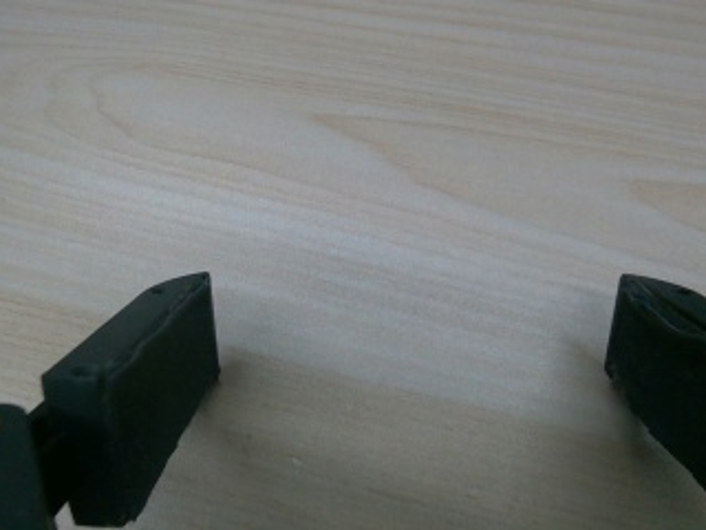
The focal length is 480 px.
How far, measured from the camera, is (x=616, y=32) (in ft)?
0.495

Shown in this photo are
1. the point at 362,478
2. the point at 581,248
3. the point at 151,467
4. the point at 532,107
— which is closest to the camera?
the point at 151,467

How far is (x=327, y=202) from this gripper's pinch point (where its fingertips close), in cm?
3.1

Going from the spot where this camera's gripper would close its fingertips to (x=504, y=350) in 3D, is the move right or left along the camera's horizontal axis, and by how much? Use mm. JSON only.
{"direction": "right", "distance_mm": 19}

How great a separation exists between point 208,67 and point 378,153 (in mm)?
62

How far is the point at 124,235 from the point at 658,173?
0.449 ft

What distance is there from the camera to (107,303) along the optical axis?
0.360ft

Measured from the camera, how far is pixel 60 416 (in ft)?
0.188

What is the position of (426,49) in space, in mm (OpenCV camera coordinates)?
(23, -67, 149)

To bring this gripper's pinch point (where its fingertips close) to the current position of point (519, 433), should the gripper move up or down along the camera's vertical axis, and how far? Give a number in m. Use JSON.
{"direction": "down", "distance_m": 0.027}

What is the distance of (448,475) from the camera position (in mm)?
89

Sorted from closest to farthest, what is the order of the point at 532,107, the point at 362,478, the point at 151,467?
the point at 151,467
the point at 362,478
the point at 532,107

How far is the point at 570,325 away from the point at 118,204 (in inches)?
4.44

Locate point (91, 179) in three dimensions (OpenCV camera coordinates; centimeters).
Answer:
(-6.8, -2.2, 12.8)

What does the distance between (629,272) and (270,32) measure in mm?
128

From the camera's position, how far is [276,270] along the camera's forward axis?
112 mm

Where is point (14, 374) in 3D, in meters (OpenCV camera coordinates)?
(-0.071, 0.023, 0.102)

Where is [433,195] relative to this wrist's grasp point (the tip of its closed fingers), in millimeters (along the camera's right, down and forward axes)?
(8, -24, 9)

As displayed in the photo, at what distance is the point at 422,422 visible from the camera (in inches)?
3.71

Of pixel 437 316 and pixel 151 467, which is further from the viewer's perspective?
pixel 437 316

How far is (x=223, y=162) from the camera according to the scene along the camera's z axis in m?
0.129

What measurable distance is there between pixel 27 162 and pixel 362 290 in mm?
99

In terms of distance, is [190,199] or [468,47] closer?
[190,199]

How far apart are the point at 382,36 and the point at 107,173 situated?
0.093 metres

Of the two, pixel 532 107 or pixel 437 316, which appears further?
pixel 532 107

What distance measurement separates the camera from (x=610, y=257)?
0.364 feet

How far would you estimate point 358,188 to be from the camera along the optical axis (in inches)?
4.85
